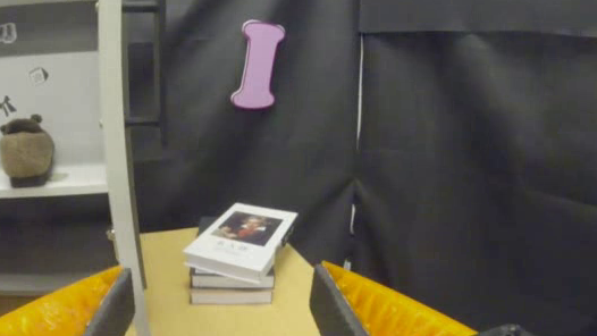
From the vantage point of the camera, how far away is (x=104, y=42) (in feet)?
0.652

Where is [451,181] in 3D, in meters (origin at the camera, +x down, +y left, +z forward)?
(0.054, -0.462, 1.026)

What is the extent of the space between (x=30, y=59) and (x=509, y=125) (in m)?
1.146

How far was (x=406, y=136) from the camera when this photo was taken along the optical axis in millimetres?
1144

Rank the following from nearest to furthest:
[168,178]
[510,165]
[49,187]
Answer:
[49,187], [510,165], [168,178]

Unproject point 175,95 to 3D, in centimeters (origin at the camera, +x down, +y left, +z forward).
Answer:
(-24.2, 36.2, 101.1)

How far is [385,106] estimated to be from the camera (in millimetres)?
1199

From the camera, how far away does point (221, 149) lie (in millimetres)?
1131

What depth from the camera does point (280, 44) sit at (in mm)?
1122

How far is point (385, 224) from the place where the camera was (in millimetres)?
1282

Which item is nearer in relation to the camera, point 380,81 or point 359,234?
point 380,81

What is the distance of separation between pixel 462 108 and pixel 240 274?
76.0 centimetres

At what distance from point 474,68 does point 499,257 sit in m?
0.585

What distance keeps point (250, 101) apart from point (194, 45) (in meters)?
0.266

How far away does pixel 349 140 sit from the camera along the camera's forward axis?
132.0 centimetres

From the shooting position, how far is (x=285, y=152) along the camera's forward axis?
4.046 feet

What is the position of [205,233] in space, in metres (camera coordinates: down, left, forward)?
(0.171, 0.204, 0.793)

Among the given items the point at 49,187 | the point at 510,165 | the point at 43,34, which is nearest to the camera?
the point at 49,187

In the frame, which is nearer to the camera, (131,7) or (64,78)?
(131,7)

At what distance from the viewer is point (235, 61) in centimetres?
106.6

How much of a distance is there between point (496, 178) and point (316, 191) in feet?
2.147

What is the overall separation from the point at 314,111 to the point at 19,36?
3.072 feet

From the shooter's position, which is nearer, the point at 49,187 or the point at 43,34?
the point at 49,187
